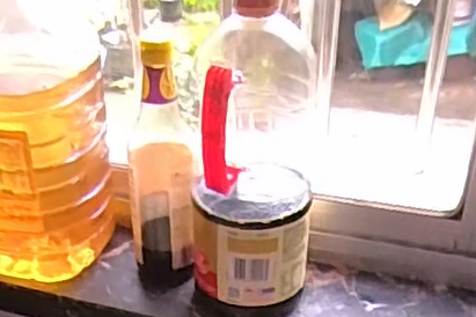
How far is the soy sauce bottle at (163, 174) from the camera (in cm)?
65.4
